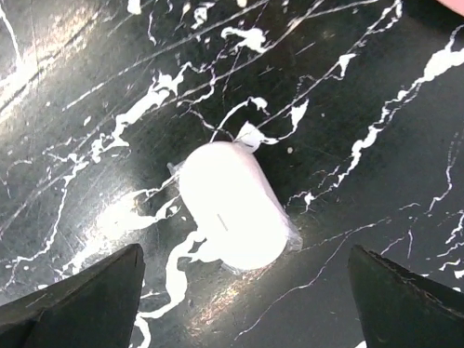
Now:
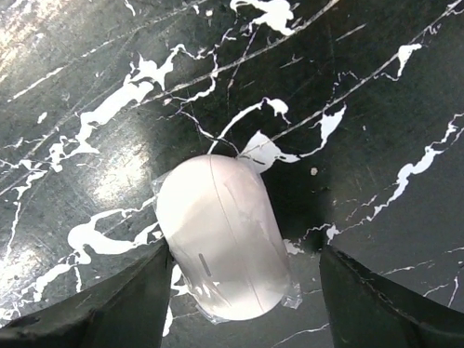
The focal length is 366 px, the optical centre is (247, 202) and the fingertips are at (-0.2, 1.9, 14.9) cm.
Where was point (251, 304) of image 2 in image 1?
[261, 253]
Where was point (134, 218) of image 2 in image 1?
[155, 196]
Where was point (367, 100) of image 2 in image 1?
[322, 95]
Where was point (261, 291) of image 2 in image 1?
[268, 242]
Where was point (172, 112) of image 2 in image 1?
[183, 111]
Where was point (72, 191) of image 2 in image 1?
[108, 177]
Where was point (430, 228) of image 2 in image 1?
[382, 190]
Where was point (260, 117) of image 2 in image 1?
[247, 111]
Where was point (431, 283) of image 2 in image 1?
[391, 237]
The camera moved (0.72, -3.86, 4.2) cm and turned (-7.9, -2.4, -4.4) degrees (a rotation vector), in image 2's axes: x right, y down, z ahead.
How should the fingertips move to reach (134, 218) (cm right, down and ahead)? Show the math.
In image 1: (155, 196)
Lens distortion: small
Corrected for the turn = (155, 196) rotated by (7.9, 2.4, 4.4) degrees = (173, 139)
Disparity in y = 139 - 218 = -79 px
Pixels from centre = 139 - 202 = -63 px
Depth = (focal length * move down - pixels from centre * move ahead) / disparity = (366 * (-3.86) - (-63) * 4.2) / (-79) = (-1412.76 - (-264.6)) / (-79) = -1148.16 / (-79) = 14.5 cm
Right of the camera = (x - centre x) * depth / focal length = (134 - 247) * 14.5 / 366 = -4.5 cm
Down from the camera = (y - centre y) * depth / focal length = (218 - 202) * 14.5 / 366 = 0.6 cm
From the fingertips = (right, down, depth) - fingertips = (-4.5, 0.6, 14.5) - (-0.2, 1.9, 14.9) = (-4.3, -1.3, -0.4) cm
Is that point where the fingertips would close? maybe
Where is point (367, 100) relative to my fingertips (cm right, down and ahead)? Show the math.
In image 1: (322, 95)
Lens distortion: small
Corrected for the turn = (322, 95) rotated by (7.9, 2.4, 4.4) degrees = (353, 43)
Disparity in y = 43 - 100 = -57 px
Pixels from centre = 43 - 202 = -159 px
Depth = (focal length * move down - pixels from centre * move ahead) / disparity = (366 * (-3.86) - (-159) * 4.2) / (-57) = (-1412.76 - (-667.8)) / (-57) = -744.96 / (-57) = 13.1 cm
Right of the camera = (x - centre x) * depth / focal length = (367 - 247) * 13.1 / 366 = 4.3 cm
Down from the camera = (y - centre y) * depth / focal length = (100 - 202) * 13.1 / 366 = -3.7 cm
From the fingertips = (right, down, depth) - fingertips = (4.3, -3.7, 13.1) - (-0.2, 1.9, 14.9) = (4.5, -5.6, -1.8) cm
Is that point where the fingertips would close? no
